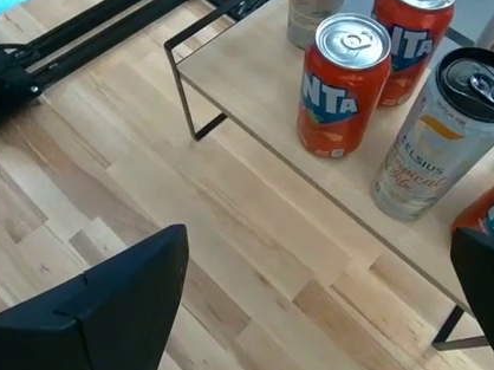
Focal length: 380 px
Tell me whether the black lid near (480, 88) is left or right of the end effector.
Right
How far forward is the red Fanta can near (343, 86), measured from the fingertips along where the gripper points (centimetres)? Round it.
About 18 cm
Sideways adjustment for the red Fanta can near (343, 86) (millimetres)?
Right: 25 mm
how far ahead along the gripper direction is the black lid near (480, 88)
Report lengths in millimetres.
About 126 mm
